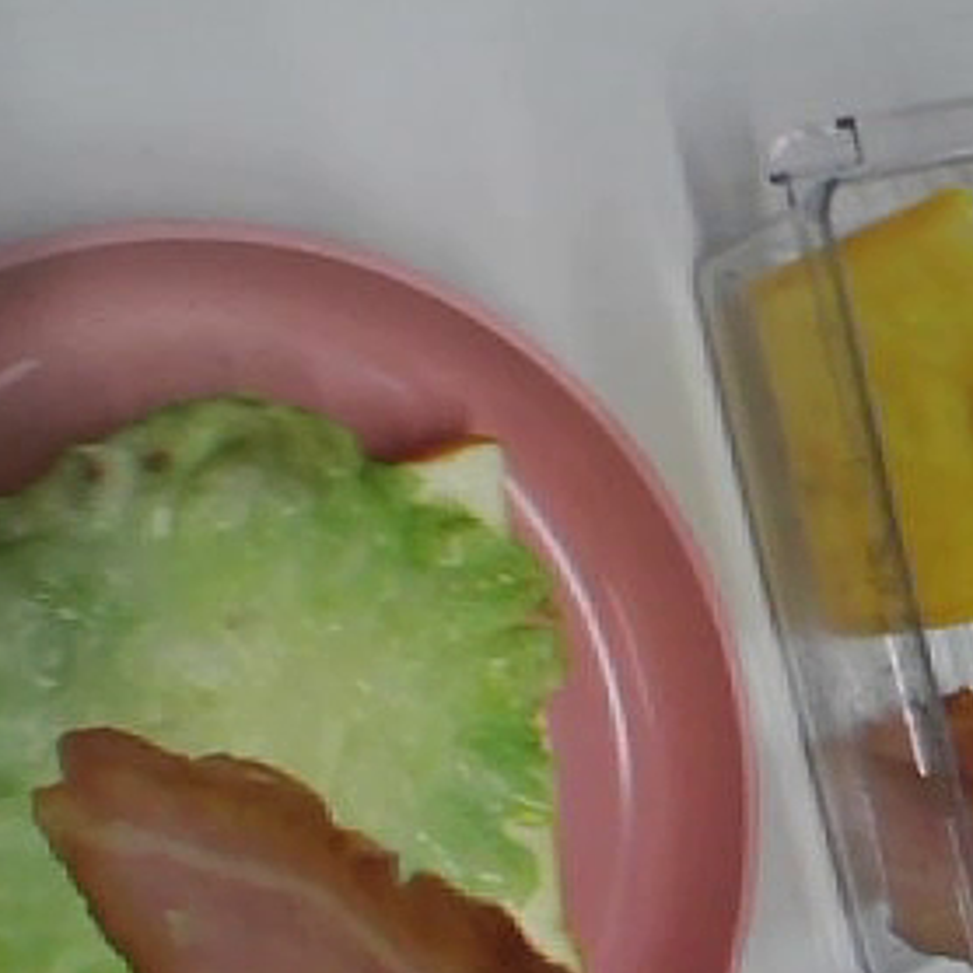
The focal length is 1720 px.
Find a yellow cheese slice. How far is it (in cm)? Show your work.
Pixel: (918, 288)
Edges: (857, 231), (944, 620)
Size in the image = √((944 − 857)² + (620 − 231)²) = 399 px
Actual size ≈ 7.7 cm
Distance = focal length × actual size / size in the image = 1720 × 7.7 / 399 = 33.2 cm
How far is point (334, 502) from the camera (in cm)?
30.5
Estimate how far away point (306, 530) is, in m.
0.30
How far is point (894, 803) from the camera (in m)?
0.37
